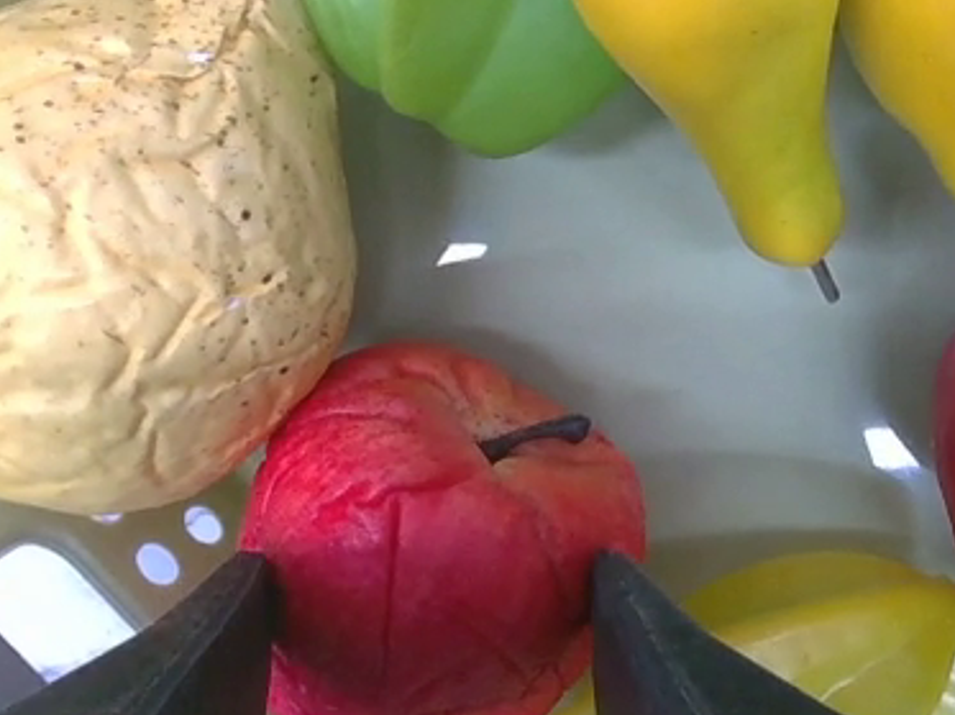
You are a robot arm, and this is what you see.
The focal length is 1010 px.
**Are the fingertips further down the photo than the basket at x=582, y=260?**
Yes

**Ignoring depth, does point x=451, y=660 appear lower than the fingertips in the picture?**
Yes

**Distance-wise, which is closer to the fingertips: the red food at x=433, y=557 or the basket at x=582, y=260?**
The red food

